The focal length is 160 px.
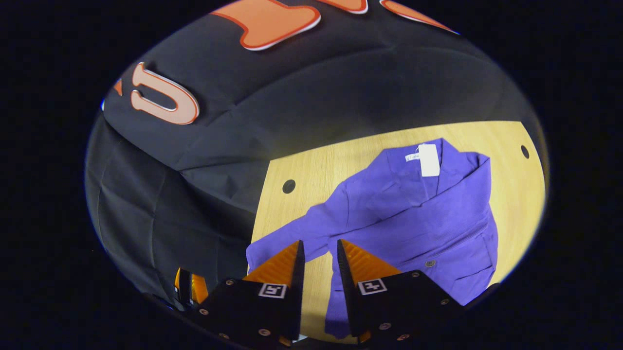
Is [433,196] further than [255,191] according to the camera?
No

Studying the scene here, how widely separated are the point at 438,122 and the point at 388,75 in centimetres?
26.2

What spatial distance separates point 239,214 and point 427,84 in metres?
0.969

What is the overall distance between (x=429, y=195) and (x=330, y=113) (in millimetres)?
304

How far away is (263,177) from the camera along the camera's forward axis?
0.703 meters

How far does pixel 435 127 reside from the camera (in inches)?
13.01

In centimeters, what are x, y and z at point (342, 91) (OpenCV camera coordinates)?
(5.7, -18.5, 24.8)

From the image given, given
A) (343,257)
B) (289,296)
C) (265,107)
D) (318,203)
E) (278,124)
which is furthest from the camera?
(318,203)

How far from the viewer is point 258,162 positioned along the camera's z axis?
61.6 centimetres

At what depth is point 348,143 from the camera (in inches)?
18.67

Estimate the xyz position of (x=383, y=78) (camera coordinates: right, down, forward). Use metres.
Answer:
(0.124, -0.199, 0.201)

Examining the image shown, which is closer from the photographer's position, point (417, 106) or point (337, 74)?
point (337, 74)

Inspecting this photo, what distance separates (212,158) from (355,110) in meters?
0.531

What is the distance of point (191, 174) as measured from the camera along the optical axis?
0.590 meters

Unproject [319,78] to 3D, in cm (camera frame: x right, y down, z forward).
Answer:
(1.1, -19.3, 21.5)

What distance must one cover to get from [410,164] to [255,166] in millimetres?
580

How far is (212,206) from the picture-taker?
0.747 m

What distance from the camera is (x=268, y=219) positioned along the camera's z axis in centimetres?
50.3

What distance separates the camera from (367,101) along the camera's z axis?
270mm

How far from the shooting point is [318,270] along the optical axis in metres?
0.343

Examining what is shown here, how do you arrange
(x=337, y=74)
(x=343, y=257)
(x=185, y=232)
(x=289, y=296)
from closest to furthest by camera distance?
(x=289, y=296) < (x=343, y=257) < (x=337, y=74) < (x=185, y=232)

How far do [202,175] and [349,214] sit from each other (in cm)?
67.1

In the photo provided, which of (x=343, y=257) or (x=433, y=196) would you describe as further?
(x=433, y=196)
